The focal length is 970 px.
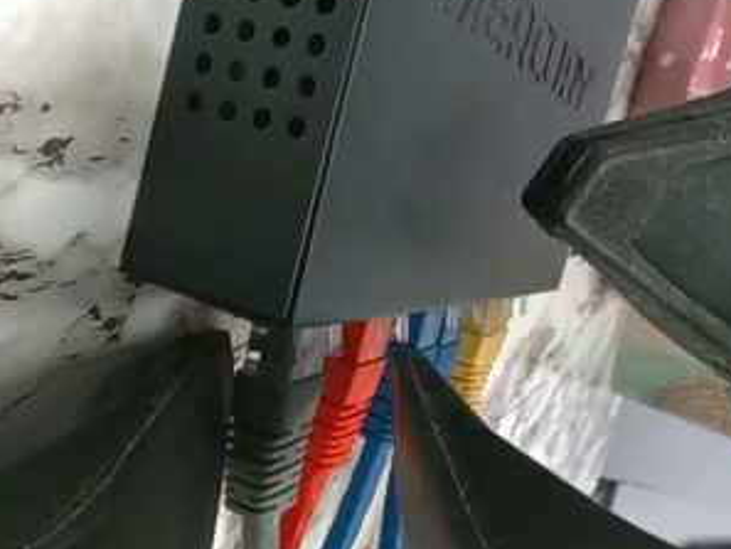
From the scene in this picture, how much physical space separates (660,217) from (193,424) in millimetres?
74

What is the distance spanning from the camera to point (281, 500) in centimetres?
15.1

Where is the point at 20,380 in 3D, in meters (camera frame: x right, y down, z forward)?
(-0.041, 0.013, 0.114)

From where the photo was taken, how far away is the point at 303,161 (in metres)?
0.12

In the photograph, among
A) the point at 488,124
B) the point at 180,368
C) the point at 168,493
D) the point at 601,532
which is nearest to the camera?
the point at 601,532

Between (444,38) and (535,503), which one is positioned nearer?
(535,503)

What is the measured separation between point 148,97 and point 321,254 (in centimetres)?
3.0

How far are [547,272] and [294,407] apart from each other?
4.04 inches

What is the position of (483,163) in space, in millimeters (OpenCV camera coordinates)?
(20, -19, 165)

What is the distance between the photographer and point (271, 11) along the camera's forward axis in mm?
116

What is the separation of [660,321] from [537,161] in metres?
0.05

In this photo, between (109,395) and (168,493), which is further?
(109,395)

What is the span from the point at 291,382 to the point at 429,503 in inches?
1.70

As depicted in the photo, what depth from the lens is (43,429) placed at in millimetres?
121

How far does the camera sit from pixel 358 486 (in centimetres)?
20.3

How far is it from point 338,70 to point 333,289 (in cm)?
2.9

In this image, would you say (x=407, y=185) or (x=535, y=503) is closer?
(x=535, y=503)

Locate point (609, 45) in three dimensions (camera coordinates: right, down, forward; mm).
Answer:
(56, -53, 224)

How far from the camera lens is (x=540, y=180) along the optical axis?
0.14 m

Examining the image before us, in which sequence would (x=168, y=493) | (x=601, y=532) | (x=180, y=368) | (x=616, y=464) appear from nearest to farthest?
1. (x=601, y=532)
2. (x=168, y=493)
3. (x=180, y=368)
4. (x=616, y=464)

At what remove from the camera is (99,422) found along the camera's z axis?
0.11 meters

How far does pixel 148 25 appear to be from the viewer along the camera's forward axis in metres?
0.12

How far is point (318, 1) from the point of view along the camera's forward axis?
11.5cm
